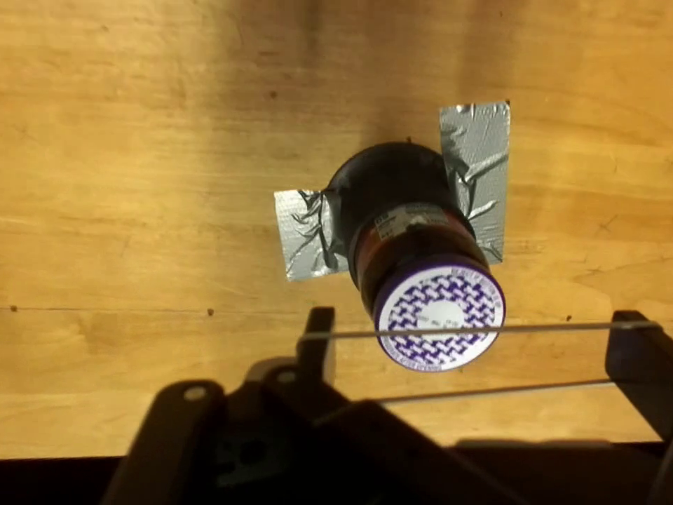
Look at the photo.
lens-to-purple-and-white lid located at (441,312) distance (inches): 9.6
deeper object, the jar located at (423,254) vs the wooden table located at (102,231): wooden table
nearer of the point at (64,50) and the point at (504,344): point at (64,50)
the point at (326,169) z distance from camera (inches): 14.0
range to the point at (324,156) (inches): 13.8
distant one of the point at (561,52), the point at (133,391): point at (133,391)
